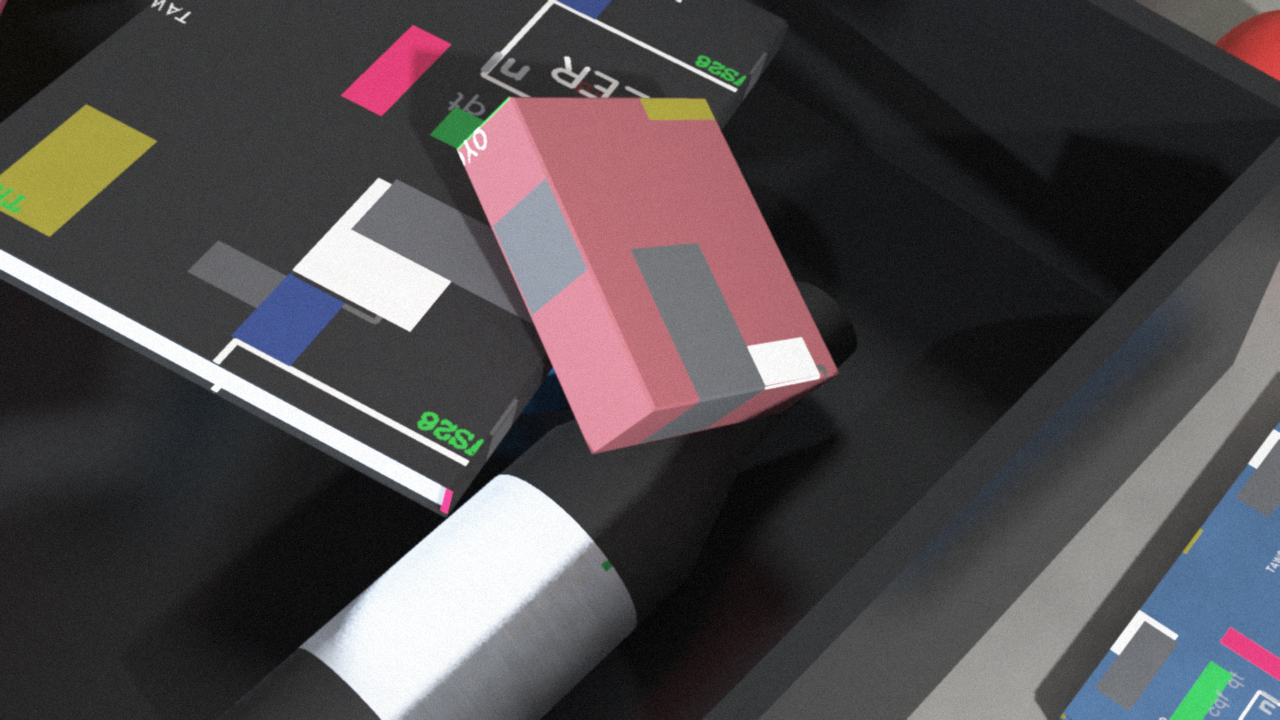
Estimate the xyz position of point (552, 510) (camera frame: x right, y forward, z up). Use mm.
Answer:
(-24, 465, -42)

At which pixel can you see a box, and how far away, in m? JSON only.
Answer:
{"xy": [644, 265], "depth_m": 0.440}

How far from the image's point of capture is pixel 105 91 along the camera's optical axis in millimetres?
473

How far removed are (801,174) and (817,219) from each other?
0.072ft

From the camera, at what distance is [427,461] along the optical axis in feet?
1.366

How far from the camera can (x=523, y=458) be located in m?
0.487

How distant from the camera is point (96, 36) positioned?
2.185 ft

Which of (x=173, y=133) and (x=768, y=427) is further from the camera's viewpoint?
(x=768, y=427)

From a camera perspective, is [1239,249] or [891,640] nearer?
[891,640]

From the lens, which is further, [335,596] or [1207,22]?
[1207,22]

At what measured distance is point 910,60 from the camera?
0.568m

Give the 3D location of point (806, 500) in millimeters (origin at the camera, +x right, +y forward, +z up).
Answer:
(53, 532, -45)

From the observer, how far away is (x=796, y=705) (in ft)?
1.263

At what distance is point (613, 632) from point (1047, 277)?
0.212 m

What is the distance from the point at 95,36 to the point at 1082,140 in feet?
1.269

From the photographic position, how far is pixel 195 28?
49.9cm

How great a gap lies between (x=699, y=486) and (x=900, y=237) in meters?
0.154

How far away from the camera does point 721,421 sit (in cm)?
46.5
